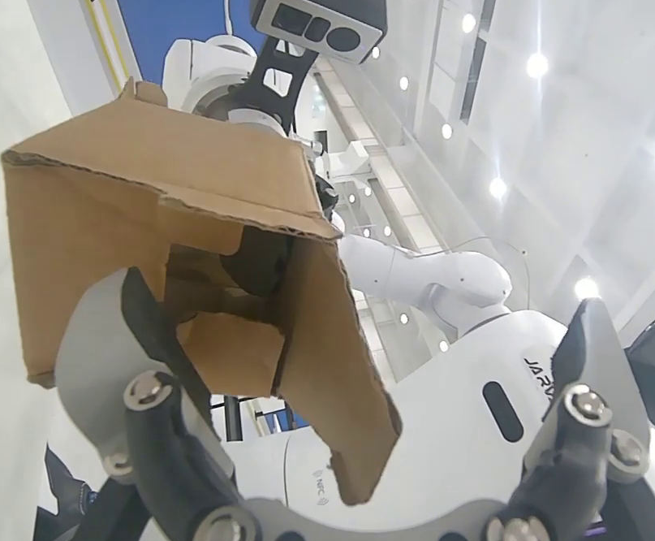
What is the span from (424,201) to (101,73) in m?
4.891

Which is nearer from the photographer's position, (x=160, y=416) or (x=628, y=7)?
(x=160, y=416)

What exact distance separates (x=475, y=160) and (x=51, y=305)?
233.13 inches

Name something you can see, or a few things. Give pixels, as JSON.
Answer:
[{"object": "carton", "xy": [147, 223]}]

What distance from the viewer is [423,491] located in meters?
0.400

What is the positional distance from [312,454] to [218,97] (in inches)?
15.67

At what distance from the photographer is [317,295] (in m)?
0.128

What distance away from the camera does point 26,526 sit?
1.040 feet

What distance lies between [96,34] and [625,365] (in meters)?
3.215

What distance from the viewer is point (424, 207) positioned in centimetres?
641.4

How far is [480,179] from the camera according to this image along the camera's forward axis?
5.390 m

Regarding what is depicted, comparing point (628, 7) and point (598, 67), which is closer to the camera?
point (628, 7)

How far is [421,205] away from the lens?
21.126 feet

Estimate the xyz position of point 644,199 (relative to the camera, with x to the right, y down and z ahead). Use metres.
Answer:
(3.186, -0.726, 3.492)

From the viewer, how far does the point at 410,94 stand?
628.8cm

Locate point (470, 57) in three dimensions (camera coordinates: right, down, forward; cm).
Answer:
(187.3, -282.4, 492.7)

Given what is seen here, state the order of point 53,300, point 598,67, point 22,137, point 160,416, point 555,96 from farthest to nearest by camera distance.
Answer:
1. point 555,96
2. point 598,67
3. point 22,137
4. point 53,300
5. point 160,416

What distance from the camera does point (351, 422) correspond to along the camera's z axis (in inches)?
4.63
